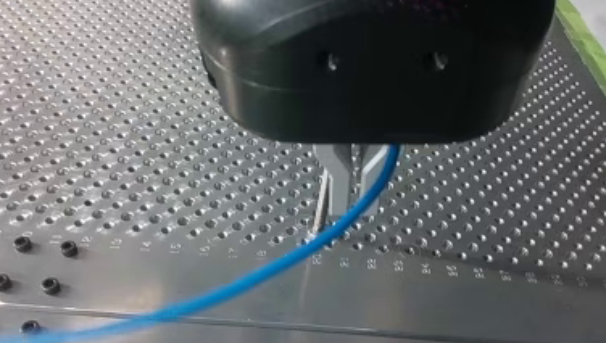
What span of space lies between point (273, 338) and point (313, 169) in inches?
6.35

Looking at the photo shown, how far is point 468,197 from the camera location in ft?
1.36

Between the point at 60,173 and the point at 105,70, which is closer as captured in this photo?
the point at 60,173

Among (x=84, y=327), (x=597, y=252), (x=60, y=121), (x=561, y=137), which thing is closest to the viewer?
(x=84, y=327)

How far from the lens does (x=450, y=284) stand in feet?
1.13

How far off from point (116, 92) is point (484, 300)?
1.211ft

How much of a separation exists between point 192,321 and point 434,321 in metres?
0.16

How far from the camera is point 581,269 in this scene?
0.37 meters

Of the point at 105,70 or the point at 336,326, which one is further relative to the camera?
the point at 105,70

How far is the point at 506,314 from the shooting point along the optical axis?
1.086 feet

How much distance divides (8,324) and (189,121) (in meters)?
0.22

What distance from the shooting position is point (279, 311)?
0.32m

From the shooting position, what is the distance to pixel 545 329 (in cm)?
32.5

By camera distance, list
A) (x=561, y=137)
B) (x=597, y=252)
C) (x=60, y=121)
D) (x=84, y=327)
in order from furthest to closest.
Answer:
(x=561, y=137) > (x=60, y=121) > (x=597, y=252) > (x=84, y=327)

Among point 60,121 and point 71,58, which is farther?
point 71,58

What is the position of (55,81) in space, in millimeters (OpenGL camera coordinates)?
(-233, 85, -473)

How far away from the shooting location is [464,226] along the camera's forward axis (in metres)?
0.39

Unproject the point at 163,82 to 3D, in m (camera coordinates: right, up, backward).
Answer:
(-0.137, 0.087, -0.490)

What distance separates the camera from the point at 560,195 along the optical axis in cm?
42.8

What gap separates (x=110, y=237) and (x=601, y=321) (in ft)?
1.14

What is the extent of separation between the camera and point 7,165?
388 mm

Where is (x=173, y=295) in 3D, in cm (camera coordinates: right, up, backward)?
(-8.3, -8.0, -31.6)

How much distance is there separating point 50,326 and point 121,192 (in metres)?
0.11
